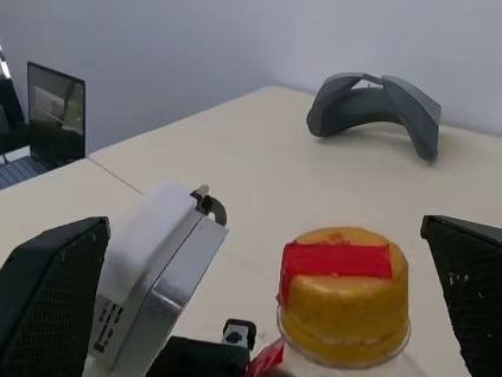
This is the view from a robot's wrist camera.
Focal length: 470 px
**Question:** Of the red strip or the laptop, which one would someone be wrong to call the one on the right in this photo?
**Answer:** The laptop.

**Question:** If a person has spotted the laptop, is looking rightward in the picture the right advice for finding the yellow cap located at (348,320)?
**Answer:** Yes.

**Question:** A gripper starting at the camera moves straight at a fixed speed. Which of the yellow cap located at (348,320) or the laptop takes more time to reach?
**Answer:** The laptop.

**Question:** From the viewpoint of someone looking back toward the camera, is the yellow cap located at (348,320) on their right or left?
**Answer:** Left.

